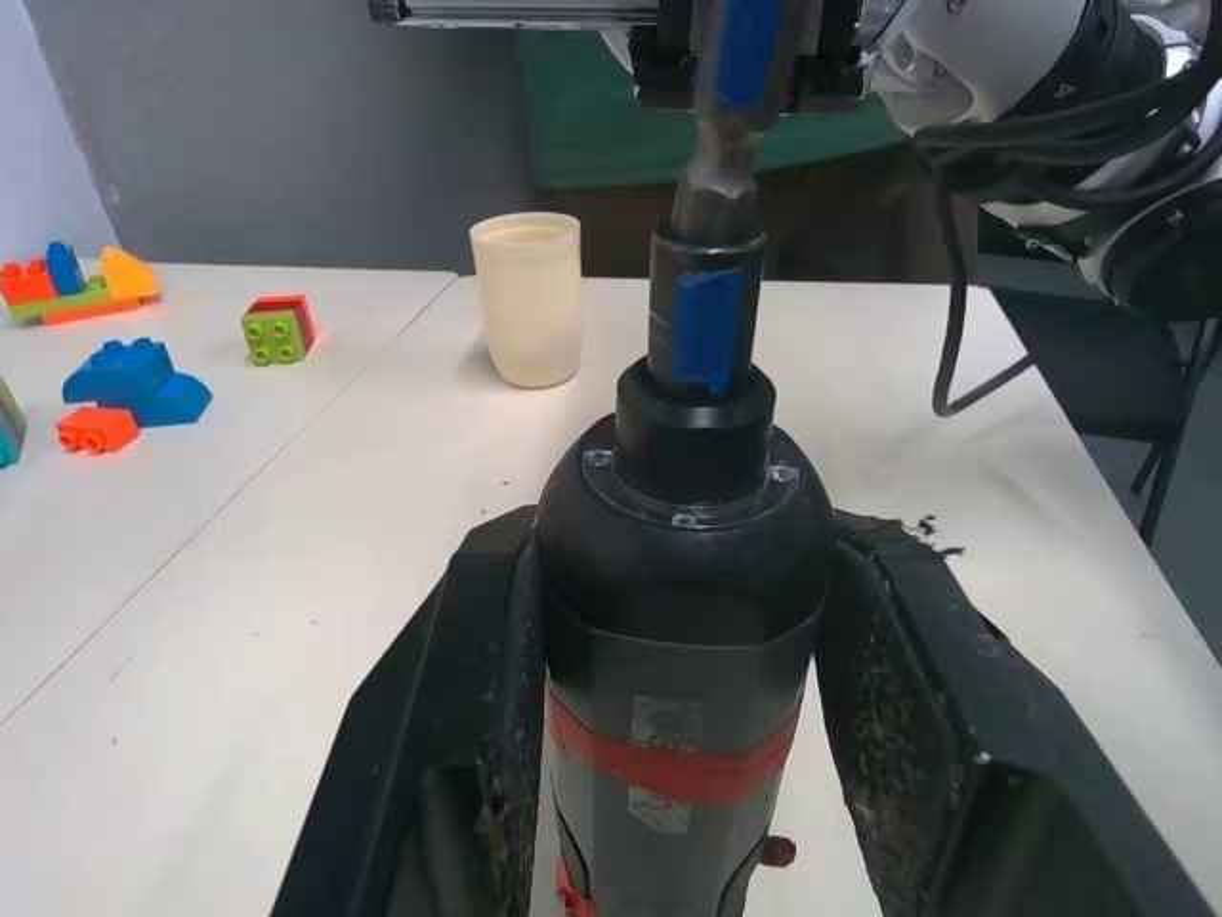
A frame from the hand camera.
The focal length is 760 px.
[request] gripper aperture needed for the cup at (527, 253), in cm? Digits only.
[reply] 5.5
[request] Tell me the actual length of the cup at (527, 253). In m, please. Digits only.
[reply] 0.100
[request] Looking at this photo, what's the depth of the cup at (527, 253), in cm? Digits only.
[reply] 40.0
